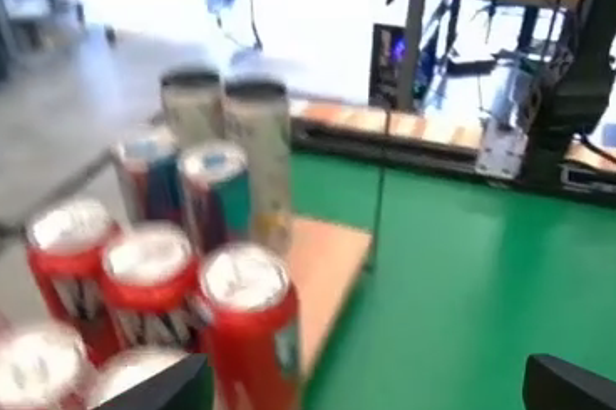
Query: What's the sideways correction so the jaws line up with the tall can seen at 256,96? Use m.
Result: About 0.07 m left, I think.
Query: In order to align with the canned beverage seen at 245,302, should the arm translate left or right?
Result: Looks like left.
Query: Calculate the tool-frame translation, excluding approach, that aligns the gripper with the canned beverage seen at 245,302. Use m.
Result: It's 0.05 m left and 0.06 m down.
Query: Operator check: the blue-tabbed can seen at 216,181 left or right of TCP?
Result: The blue-tabbed can seen at 216,181? left.
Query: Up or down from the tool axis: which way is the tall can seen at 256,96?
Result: You'd move up.
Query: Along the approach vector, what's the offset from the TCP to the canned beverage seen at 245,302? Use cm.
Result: 19 cm in the pointing direction.
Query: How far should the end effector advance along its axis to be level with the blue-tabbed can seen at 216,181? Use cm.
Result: 30 cm from the fingertips.
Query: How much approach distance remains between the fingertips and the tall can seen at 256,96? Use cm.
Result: Roughly 39 cm.
